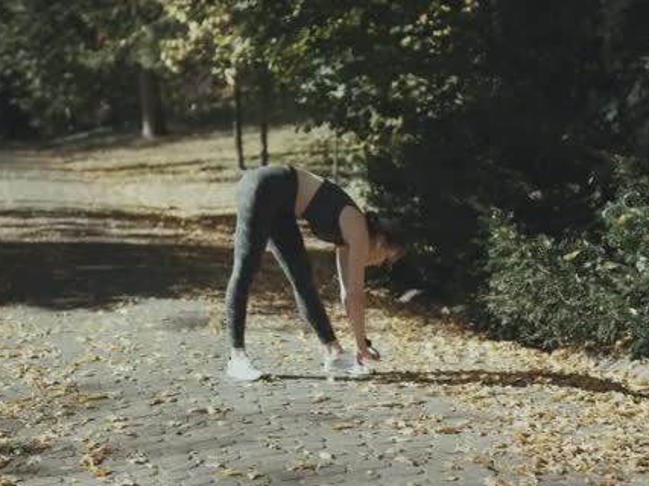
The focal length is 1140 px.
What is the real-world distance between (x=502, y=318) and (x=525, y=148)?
2.05 m

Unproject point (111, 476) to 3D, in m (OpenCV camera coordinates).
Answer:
(-1.07, 1.18, 5.79)

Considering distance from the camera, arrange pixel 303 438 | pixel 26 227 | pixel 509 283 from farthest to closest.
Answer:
pixel 26 227
pixel 509 283
pixel 303 438

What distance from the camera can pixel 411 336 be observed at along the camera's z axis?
10.5 m

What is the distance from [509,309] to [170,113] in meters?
46.6

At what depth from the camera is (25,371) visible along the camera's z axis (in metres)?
8.48

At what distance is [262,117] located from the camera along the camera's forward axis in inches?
956

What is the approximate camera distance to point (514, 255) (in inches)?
392

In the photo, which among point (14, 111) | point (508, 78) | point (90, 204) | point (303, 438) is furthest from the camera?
point (14, 111)

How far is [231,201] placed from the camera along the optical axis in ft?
81.4

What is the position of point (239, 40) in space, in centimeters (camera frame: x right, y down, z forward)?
(-112, -267, 1503)

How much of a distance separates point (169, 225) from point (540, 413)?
1422cm

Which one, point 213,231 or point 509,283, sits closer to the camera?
point 509,283

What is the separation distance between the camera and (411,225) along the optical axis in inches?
476

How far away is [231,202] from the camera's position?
24626 millimetres

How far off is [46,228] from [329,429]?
43.7 ft

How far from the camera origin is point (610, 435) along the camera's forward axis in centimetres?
657

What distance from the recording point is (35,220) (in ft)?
66.3

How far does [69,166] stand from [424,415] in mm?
32141

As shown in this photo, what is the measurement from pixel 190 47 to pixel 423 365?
1252 centimetres

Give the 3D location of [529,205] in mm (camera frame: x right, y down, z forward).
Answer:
(2007, -364, 11098)

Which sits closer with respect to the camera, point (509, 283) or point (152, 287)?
point (509, 283)
